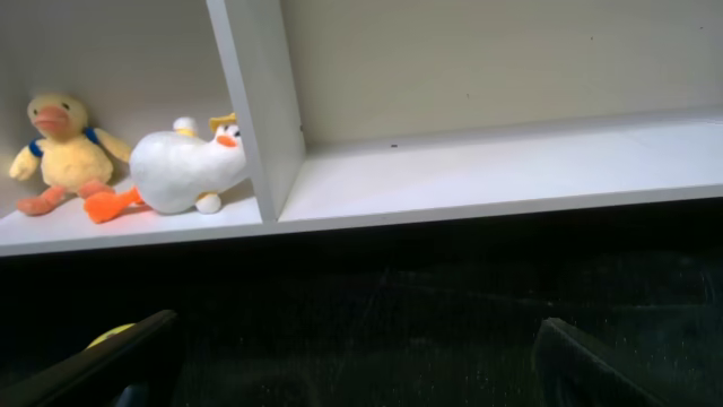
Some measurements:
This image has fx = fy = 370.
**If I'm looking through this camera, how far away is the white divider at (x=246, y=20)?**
279 millimeters

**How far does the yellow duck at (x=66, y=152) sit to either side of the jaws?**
left by 323 millimeters

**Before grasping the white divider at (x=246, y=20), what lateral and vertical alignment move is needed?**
left by 90 millimeters, up by 66 millimeters

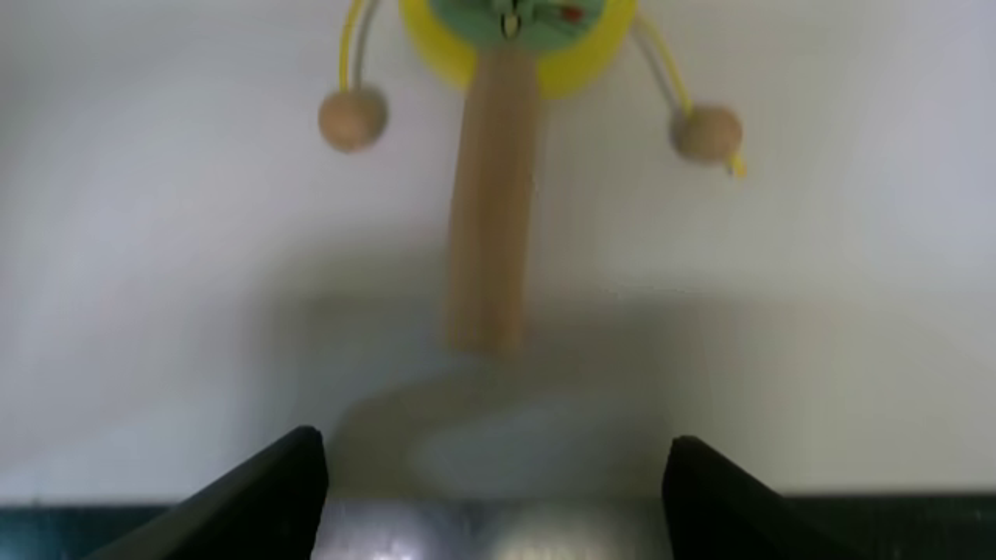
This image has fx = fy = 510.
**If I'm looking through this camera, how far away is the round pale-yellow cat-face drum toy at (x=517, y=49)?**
99 millimeters

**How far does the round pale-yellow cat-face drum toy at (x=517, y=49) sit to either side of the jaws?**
right by 3 millimeters

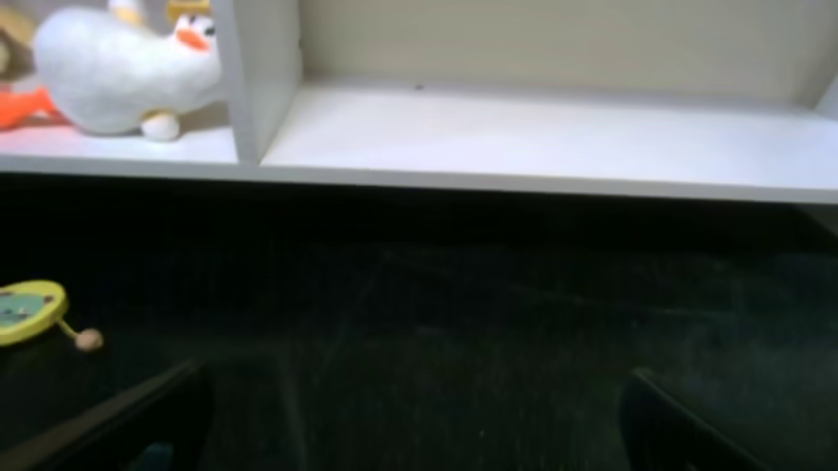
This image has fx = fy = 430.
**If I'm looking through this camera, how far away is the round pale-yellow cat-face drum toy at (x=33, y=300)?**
270 millimeters

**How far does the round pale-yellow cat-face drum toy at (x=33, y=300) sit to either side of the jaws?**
left by 246 millimeters

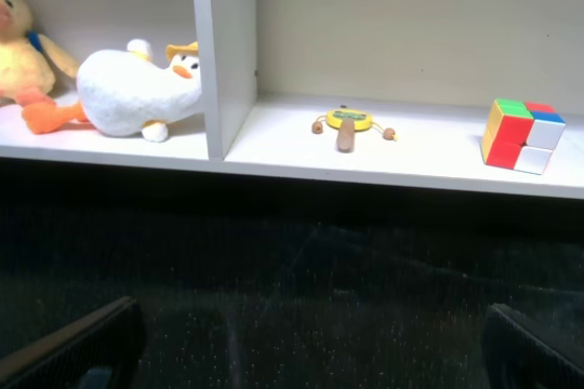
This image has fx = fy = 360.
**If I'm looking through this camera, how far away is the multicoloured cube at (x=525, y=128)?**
299 millimeters

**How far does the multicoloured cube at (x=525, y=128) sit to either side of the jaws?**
right by 176 millimeters

